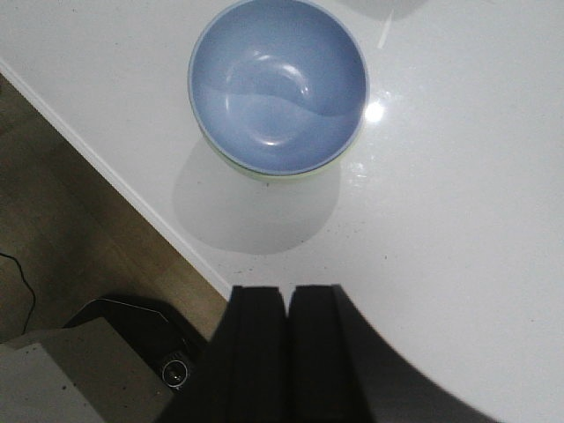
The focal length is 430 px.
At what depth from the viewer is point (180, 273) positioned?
1051 millimetres

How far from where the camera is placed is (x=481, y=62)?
42.2 centimetres

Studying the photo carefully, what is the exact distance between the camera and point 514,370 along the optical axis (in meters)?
0.330

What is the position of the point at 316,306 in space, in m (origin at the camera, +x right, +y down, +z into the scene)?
(0.009, 0.025, 0.103)

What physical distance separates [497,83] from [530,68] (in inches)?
1.52

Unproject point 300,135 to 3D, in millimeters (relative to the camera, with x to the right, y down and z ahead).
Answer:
(19, -57, 373)

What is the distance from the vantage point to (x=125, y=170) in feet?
1.252

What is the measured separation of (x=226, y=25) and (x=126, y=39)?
0.485 ft

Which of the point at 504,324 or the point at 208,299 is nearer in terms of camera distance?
the point at 504,324

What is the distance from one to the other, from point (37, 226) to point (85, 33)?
31.96 inches

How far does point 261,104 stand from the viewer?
0.377 m

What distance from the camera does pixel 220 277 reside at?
13.84 inches

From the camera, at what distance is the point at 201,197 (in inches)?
14.73

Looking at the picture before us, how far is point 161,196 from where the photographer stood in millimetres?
374

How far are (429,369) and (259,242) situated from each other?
16.2 cm

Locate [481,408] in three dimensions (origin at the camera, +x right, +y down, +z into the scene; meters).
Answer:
(0.149, 0.152, 0.321)

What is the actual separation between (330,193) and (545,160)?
0.194 meters

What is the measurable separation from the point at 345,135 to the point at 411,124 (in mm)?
94

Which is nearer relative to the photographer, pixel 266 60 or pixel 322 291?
pixel 322 291

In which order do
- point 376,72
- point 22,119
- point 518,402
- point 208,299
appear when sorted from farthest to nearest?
point 22,119
point 208,299
point 376,72
point 518,402

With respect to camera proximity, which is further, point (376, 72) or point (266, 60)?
point (376, 72)

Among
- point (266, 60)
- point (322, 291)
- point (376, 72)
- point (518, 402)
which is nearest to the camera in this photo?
point (322, 291)

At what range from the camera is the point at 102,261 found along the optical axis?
106.0cm
